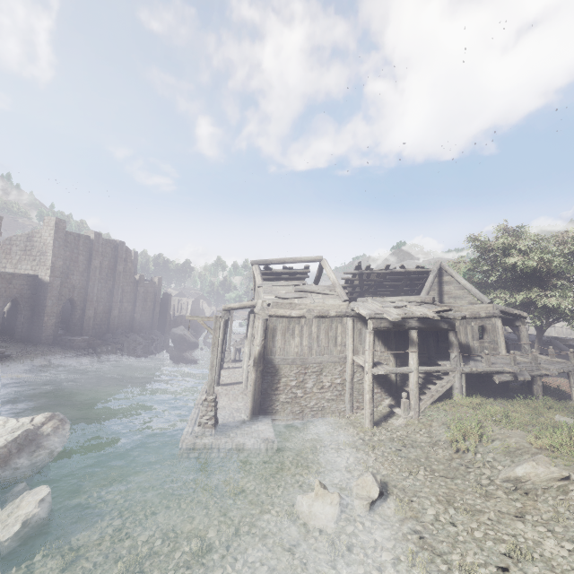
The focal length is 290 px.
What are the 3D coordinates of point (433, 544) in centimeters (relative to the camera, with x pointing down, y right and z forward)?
(596, 339, 663)

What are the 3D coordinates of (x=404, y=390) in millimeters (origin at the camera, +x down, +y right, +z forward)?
(5730, 6524, 15875)

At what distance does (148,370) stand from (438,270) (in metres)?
26.8

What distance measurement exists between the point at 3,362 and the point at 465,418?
30722mm

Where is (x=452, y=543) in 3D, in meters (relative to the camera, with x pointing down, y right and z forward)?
(5.89, 3.80, 6.60)

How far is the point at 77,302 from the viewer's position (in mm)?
32562

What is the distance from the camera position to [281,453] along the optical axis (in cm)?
1188

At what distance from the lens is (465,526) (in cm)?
701

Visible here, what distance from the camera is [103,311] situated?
3662 cm

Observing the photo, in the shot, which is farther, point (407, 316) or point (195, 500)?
point (407, 316)

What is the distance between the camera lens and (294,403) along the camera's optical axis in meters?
15.1

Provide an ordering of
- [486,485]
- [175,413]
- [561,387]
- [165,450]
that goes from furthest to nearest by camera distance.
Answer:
[561,387] > [175,413] > [165,450] > [486,485]

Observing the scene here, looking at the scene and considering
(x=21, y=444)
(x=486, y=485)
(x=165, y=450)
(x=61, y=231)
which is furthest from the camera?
(x=61, y=231)

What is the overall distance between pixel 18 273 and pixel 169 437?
2484cm

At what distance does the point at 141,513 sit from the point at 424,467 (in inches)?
359

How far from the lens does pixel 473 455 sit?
10.1m

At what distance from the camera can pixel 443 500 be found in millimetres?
8039

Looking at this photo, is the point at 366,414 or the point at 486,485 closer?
the point at 486,485

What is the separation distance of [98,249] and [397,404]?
35985 millimetres

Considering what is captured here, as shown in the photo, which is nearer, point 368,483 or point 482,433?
point 368,483

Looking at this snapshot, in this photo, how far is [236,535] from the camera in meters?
7.48

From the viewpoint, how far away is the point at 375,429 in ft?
43.5

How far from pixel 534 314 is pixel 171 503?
1028 inches
